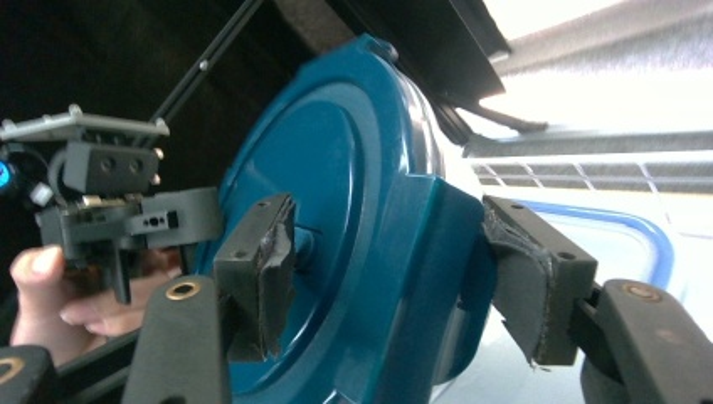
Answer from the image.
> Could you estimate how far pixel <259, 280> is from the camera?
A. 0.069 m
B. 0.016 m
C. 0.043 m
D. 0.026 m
A.
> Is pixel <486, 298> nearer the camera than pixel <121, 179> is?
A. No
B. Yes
B.
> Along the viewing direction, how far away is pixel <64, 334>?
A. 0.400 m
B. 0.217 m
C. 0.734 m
B.
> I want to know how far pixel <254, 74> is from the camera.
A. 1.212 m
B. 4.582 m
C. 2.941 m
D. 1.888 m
A.
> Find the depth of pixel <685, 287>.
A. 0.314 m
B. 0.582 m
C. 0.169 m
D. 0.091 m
A.
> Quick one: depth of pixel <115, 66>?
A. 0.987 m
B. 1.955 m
A.
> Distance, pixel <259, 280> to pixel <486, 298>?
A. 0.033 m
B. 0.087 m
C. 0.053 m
C.
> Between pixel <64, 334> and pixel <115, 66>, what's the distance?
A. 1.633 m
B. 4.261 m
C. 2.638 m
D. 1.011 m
D.
